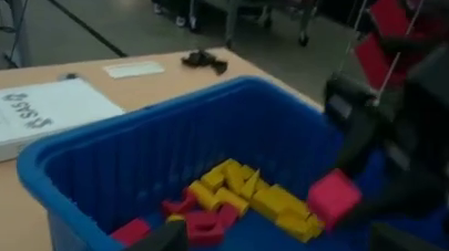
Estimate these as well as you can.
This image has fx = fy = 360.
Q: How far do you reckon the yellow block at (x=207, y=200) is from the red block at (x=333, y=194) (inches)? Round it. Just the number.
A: 15
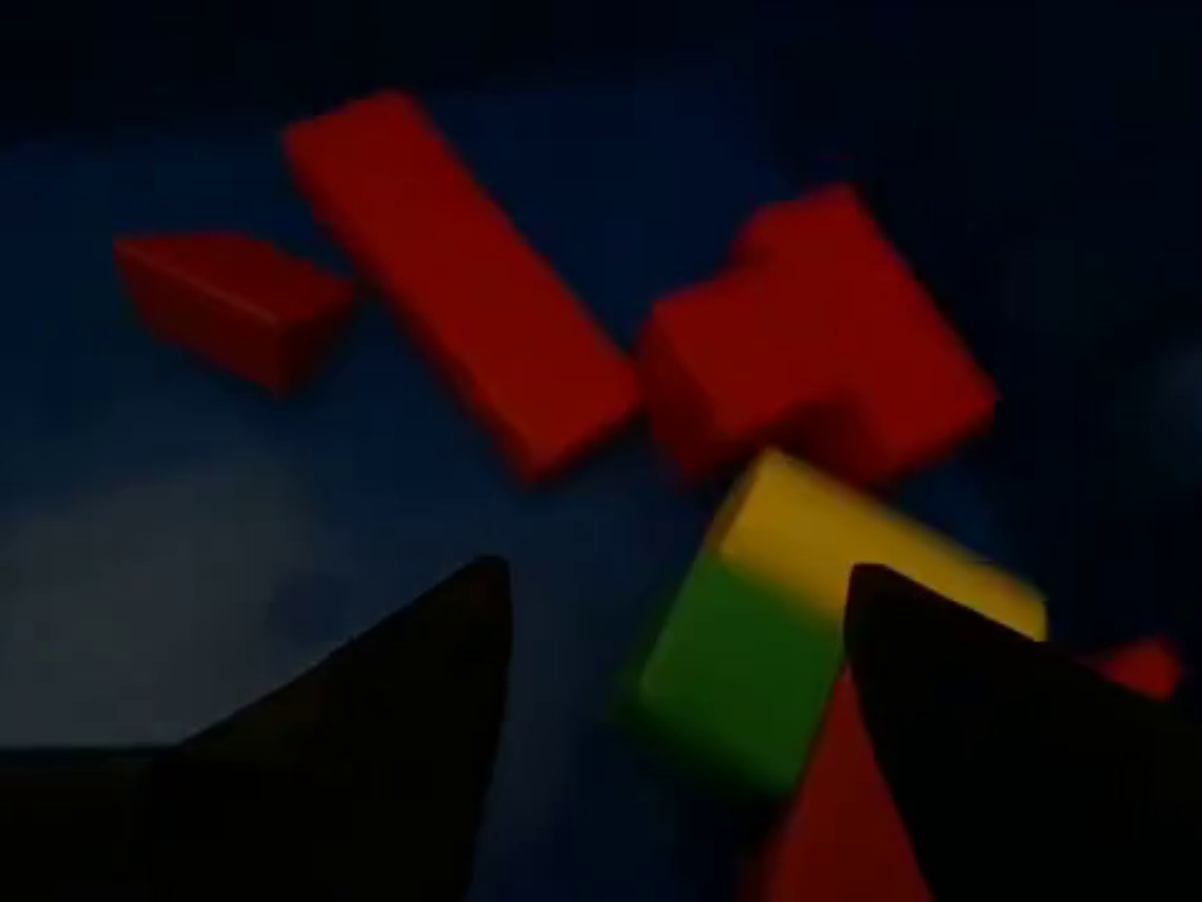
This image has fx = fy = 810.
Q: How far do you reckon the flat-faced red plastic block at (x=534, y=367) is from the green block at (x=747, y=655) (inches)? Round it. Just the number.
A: 3
